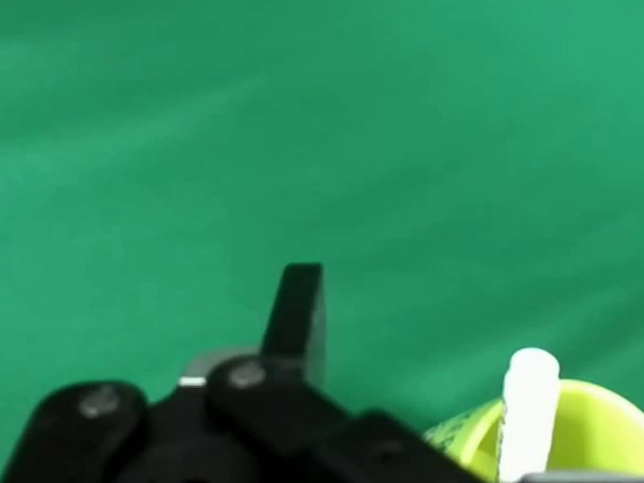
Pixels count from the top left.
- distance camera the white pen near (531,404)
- 23 centimetres
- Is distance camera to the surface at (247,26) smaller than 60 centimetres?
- Yes
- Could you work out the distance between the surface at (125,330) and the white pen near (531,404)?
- 16 centimetres
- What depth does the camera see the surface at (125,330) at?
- 32 centimetres
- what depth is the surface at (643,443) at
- 26 centimetres
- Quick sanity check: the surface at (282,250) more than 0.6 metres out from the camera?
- No
